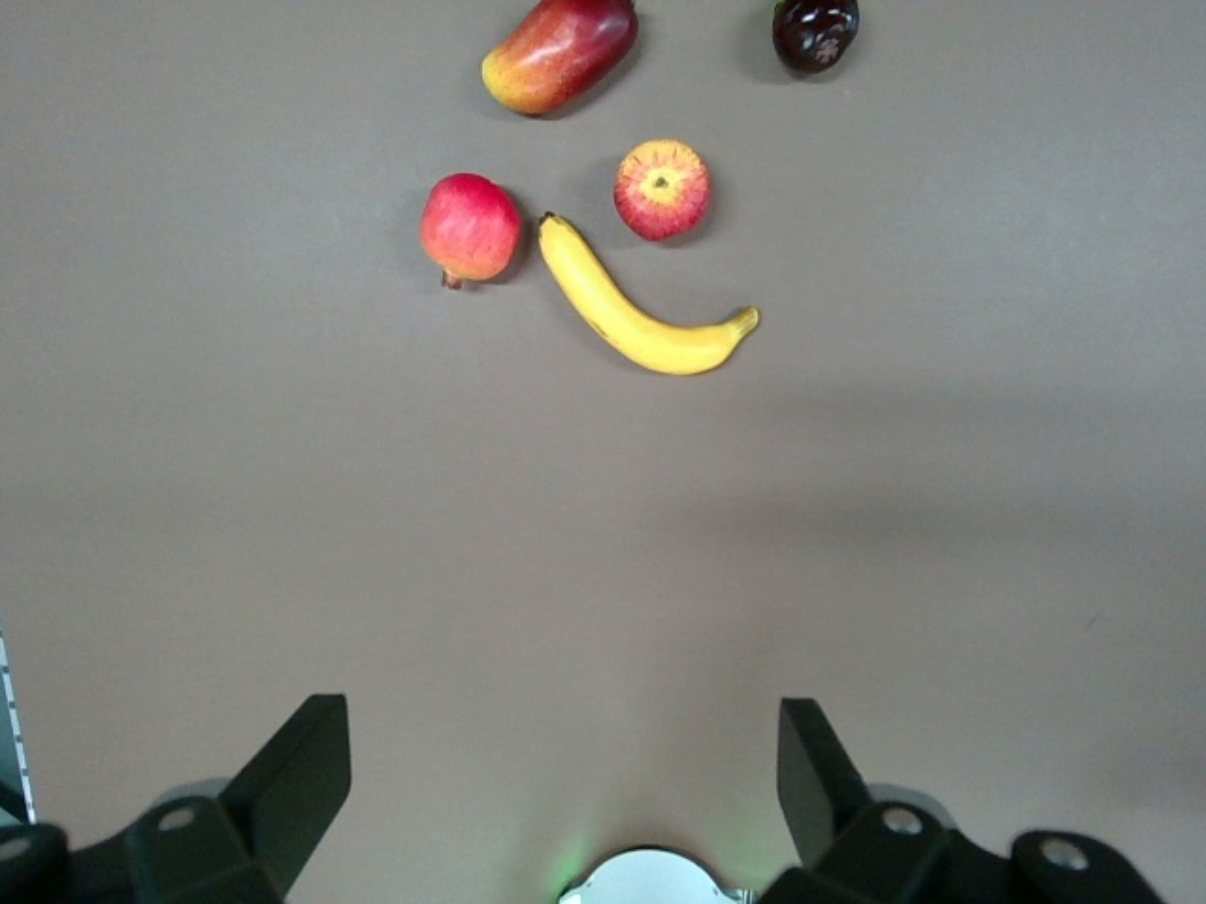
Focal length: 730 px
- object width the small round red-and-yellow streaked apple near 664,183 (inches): 2.7
